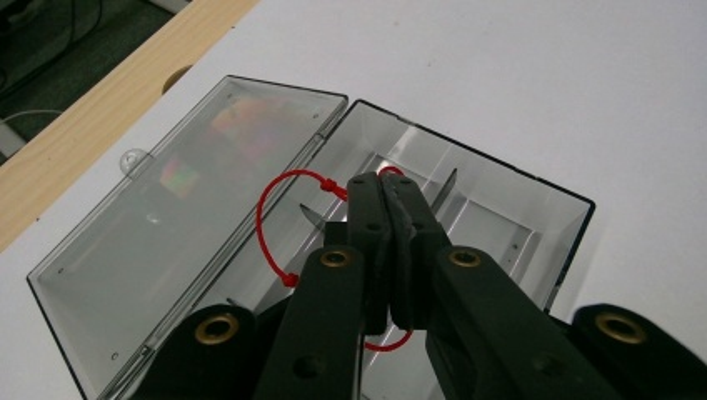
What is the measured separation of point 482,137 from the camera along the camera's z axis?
21.9 cm

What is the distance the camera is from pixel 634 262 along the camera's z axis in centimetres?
17.8

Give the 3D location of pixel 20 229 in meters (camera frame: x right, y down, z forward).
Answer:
(-0.244, 0.021, 0.263)

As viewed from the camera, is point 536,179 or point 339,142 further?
point 339,142

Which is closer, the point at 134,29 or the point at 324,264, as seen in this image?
the point at 324,264

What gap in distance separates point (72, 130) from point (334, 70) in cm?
22.9

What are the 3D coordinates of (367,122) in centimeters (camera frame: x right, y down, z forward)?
(0.8, -4.3, 20.0)

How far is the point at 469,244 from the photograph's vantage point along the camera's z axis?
19.0cm

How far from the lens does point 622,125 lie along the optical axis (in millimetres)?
213

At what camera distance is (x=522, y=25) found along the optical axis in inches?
10.17

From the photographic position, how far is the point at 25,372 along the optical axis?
0.193 metres

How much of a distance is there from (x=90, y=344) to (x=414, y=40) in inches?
10.87

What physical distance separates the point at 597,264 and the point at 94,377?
0.782 ft

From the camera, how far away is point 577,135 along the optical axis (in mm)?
213

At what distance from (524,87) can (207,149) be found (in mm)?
212

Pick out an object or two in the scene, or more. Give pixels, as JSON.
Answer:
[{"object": "clear compartmented plastic box", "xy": [501, 209]}]

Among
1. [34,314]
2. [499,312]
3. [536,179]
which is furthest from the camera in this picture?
[34,314]

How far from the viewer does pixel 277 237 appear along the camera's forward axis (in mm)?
203
